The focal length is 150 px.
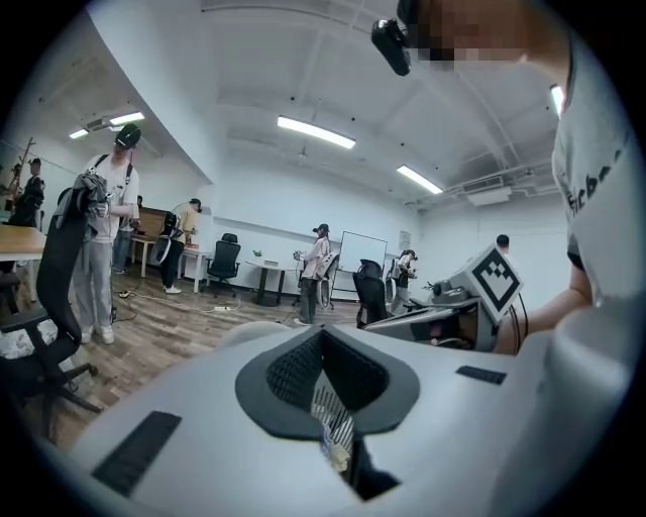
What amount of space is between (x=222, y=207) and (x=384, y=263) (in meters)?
3.674

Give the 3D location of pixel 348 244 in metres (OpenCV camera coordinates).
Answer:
(0.576, -0.201, 3.096)

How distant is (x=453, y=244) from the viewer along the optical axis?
2929mm

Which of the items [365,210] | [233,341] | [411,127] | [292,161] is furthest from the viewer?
[365,210]

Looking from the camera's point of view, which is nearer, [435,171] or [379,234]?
[435,171]

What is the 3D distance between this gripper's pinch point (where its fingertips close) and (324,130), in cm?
232.0

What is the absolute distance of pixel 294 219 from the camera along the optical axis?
10.107ft

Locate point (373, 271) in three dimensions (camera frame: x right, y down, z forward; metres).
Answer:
(0.471, 0.147, 1.303)

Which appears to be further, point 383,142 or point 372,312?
point 383,142

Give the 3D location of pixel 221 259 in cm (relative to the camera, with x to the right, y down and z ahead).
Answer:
(-187.5, 8.4, 258.9)

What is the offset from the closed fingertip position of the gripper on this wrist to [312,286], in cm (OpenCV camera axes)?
(-12.5, 38.9, 198.1)

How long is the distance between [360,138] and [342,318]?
10.193 ft

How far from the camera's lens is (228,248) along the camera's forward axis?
2.674 meters

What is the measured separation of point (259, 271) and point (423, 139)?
3.888 m

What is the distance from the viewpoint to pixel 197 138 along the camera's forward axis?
1448 mm

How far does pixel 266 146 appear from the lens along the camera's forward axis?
2481 millimetres

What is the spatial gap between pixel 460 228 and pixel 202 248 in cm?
558.2

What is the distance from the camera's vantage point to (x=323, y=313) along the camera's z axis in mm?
2494

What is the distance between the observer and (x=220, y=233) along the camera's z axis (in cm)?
272.3

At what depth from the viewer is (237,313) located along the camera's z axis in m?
1.897

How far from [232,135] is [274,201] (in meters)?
1.566

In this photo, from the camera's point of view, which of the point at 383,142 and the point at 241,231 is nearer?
the point at 383,142

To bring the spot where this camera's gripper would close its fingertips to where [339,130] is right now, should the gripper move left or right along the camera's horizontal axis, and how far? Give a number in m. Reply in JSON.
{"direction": "right", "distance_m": 0.313}

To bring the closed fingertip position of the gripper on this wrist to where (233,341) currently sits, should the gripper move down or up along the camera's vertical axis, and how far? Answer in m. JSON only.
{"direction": "down", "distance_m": 0.186}

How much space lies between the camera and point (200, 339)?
1137mm

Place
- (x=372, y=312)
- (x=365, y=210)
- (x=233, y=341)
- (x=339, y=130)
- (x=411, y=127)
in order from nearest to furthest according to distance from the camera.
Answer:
1. (x=233, y=341)
2. (x=372, y=312)
3. (x=411, y=127)
4. (x=339, y=130)
5. (x=365, y=210)

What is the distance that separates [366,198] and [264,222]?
2.401m
